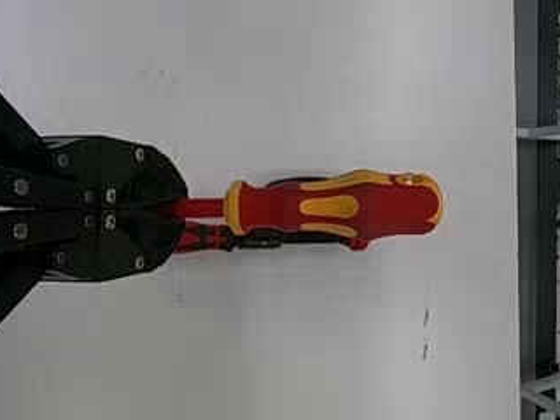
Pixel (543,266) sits 58.3 inches from the camera.
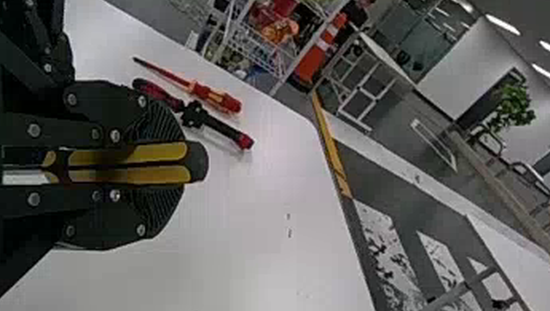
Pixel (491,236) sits 45.3 inches from the camera.
